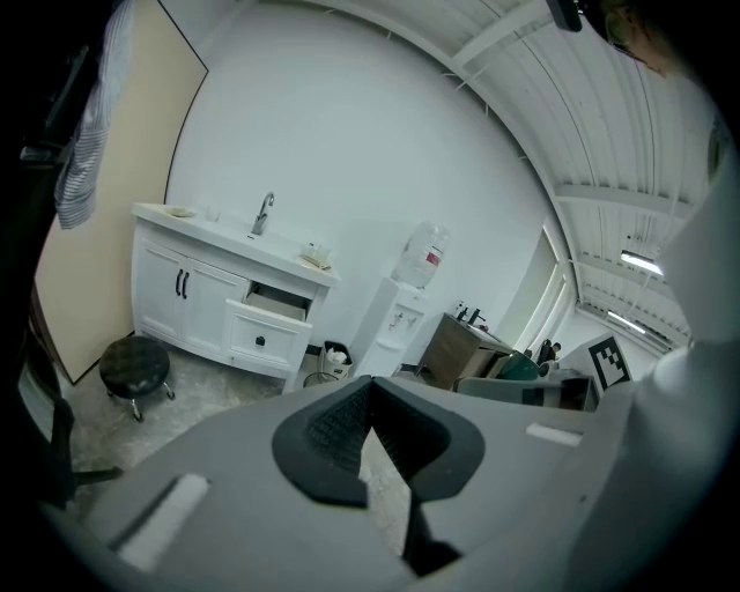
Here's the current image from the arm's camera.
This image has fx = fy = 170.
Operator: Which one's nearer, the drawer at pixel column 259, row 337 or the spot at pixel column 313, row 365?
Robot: drawer at pixel column 259, row 337
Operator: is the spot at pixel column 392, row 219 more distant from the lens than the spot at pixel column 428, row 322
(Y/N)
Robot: N
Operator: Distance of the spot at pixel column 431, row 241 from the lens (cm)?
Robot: 107.8
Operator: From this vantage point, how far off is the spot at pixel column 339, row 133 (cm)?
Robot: 86.5
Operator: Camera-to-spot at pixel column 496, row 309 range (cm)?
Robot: 191.2
